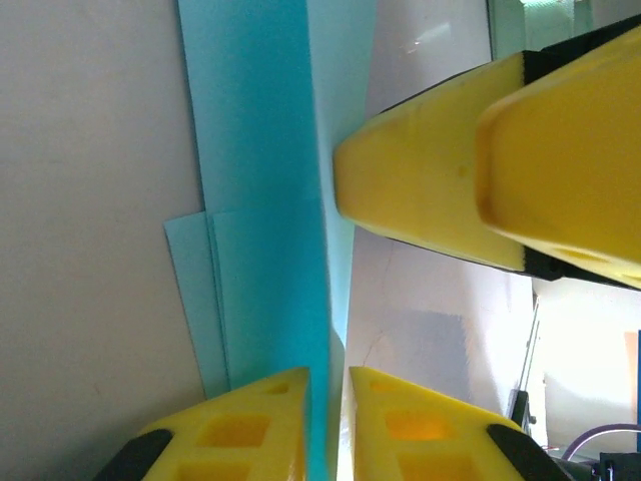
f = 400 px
Q: Is the separation between the spot at pixel (111,314) and the camera under 1 inch?
A: no
Q: is the spot at pixel (248,93) nearer to camera compared to the spot at pixel (68,170)
A: no
Q: So which is further, the spot at pixel (537,423) or the spot at pixel (149,117)?
A: the spot at pixel (537,423)
